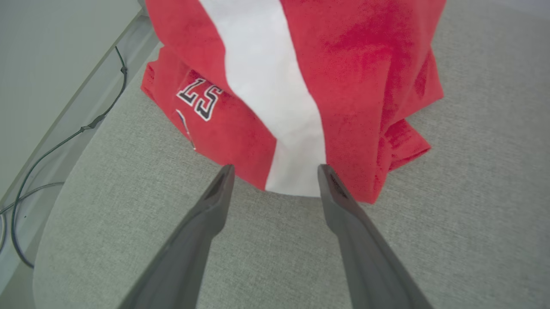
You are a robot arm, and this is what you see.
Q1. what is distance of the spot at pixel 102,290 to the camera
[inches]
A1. 5.7 inches

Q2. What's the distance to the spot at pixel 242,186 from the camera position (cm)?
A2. 14.7 centimetres

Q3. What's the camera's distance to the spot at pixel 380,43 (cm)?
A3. 9.2 centimetres

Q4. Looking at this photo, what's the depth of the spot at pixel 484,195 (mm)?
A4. 123 millimetres

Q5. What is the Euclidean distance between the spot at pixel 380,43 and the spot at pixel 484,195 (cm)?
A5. 11.6 centimetres

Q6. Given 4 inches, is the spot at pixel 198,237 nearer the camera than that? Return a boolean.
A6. True

